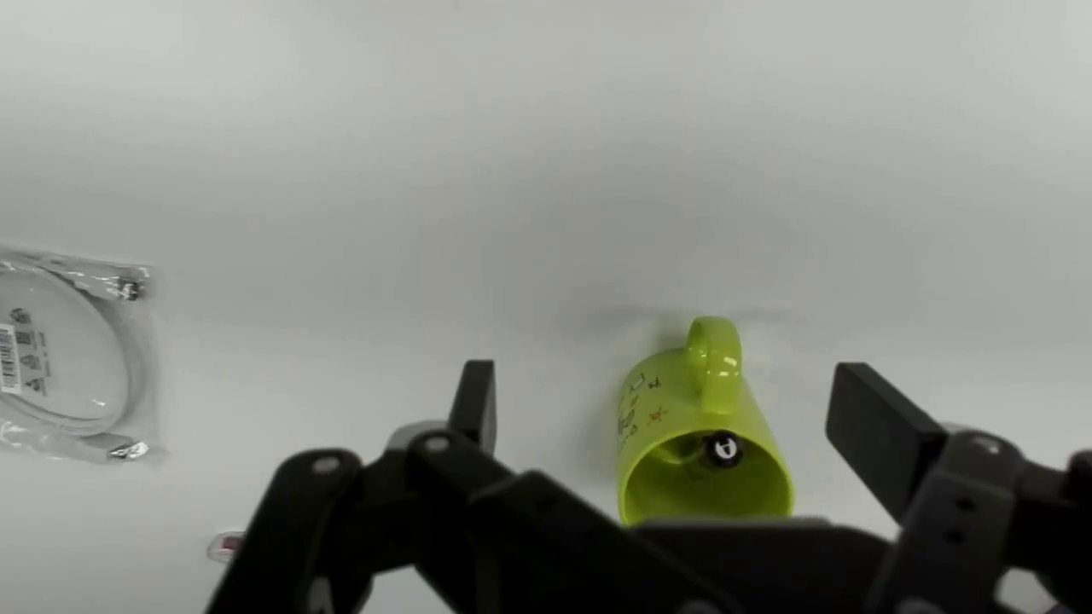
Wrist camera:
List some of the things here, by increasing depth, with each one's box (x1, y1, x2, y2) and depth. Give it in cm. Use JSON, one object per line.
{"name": "small black ball", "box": [705, 431, 744, 468], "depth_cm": 27.2}
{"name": "yellow-green mug", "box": [616, 317, 793, 524], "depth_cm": 37.5}
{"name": "white cable in plastic bag", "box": [0, 250, 154, 461], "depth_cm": 42.1}

